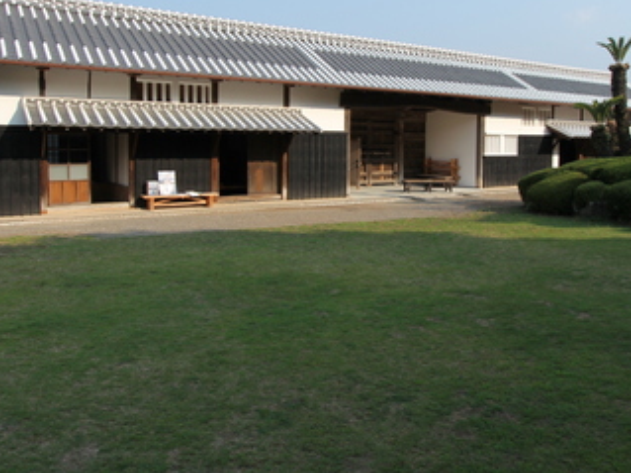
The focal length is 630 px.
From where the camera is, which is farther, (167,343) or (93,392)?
(167,343)

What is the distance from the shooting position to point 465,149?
23727 millimetres

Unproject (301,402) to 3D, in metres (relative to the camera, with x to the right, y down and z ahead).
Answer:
(-0.07, 0.99, 3.95)

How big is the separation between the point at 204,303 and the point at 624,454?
13.5 feet

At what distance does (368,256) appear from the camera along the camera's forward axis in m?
8.99

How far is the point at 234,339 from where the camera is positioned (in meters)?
5.19

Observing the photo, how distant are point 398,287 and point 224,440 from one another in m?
3.77

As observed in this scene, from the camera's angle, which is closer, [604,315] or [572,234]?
[604,315]

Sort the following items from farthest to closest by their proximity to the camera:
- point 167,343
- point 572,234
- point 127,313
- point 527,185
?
1. point 527,185
2. point 572,234
3. point 127,313
4. point 167,343

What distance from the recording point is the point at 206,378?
4.37 metres

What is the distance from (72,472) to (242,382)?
1.27 m

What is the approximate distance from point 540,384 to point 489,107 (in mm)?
20591

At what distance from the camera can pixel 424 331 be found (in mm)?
5341

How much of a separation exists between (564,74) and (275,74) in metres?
18.6

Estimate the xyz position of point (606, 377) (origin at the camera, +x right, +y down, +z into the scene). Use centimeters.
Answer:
(196, 93, 422)

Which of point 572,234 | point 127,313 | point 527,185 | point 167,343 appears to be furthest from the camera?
point 527,185

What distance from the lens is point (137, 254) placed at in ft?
30.8

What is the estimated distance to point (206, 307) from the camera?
621 cm

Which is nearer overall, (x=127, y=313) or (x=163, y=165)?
(x=127, y=313)

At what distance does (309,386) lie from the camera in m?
4.19

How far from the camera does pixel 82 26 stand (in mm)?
16455

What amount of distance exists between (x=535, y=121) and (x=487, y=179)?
12.7 feet

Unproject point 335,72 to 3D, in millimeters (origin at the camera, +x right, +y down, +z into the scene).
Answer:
(659, -5315, 19744)
